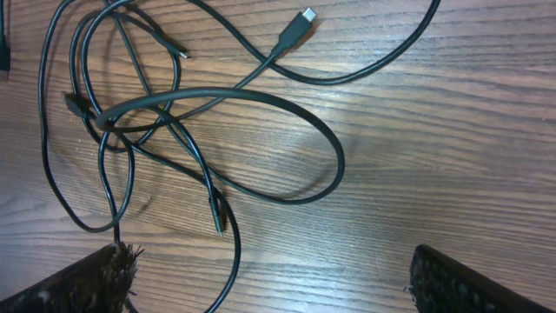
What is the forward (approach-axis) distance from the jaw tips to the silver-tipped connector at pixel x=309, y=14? ~0.14 m.
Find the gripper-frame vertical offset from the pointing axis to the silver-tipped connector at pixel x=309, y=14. Up by 0.08 m.
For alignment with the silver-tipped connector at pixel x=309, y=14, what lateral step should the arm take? Right by 0.02 m.
